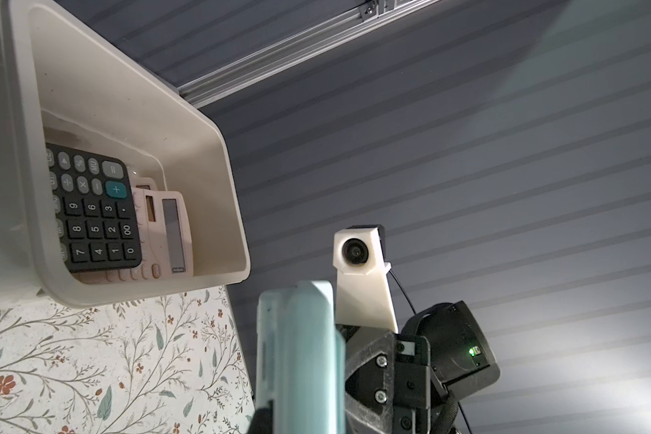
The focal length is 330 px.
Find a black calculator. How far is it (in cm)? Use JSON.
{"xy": [88, 178], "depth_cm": 32.9}
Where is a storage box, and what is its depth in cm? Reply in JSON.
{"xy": [49, 83], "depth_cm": 30.2}
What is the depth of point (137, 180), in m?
0.435
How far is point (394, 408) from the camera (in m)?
0.218
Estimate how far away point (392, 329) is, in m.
0.241
